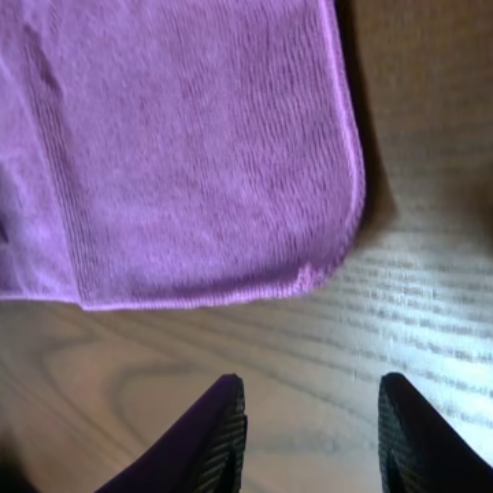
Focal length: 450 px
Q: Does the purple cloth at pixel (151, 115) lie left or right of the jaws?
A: Easy: left.
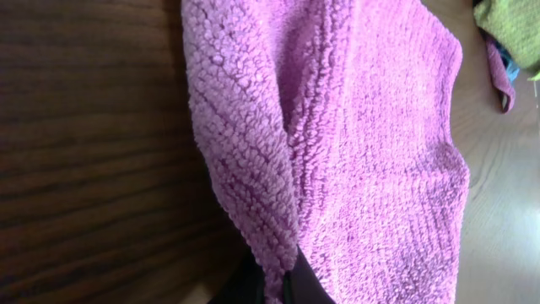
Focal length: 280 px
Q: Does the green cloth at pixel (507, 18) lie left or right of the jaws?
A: Easy: right.
